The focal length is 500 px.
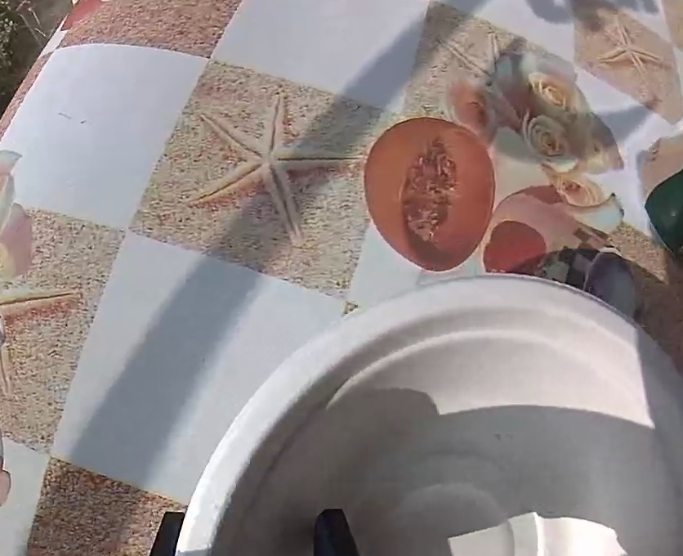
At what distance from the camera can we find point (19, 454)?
0.360 feet

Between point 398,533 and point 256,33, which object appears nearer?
point 398,533

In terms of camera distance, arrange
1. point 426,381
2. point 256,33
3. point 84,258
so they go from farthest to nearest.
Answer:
point 256,33 → point 84,258 → point 426,381

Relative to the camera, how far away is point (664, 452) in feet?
0.345

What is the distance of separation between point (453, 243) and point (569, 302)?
0.161ft

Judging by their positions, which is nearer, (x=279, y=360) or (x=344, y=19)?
(x=279, y=360)

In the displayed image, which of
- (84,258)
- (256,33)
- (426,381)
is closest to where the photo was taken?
(426,381)

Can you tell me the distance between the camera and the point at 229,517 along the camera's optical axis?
0.271ft

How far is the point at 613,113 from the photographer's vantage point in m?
0.177

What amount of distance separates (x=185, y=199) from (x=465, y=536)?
0.122 metres

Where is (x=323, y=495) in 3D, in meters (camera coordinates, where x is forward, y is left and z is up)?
(0.110, 0.003, -0.050)

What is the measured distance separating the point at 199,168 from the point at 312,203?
0.034 metres

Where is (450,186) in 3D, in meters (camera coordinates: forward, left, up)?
(0.154, -0.034, 0.030)

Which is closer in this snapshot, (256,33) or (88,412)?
(88,412)

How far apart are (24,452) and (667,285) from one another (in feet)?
0.710

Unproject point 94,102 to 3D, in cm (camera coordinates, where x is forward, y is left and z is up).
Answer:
(14.4, 7.6, 6.1)

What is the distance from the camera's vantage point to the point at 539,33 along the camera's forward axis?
18.3 centimetres

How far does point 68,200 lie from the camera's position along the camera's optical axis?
0.133 m

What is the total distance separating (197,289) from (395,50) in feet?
0.359

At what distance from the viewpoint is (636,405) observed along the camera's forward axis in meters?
0.108

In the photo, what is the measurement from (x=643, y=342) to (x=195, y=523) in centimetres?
10.9

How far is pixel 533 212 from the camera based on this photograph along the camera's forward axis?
157 millimetres

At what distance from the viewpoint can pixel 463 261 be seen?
5.79 inches
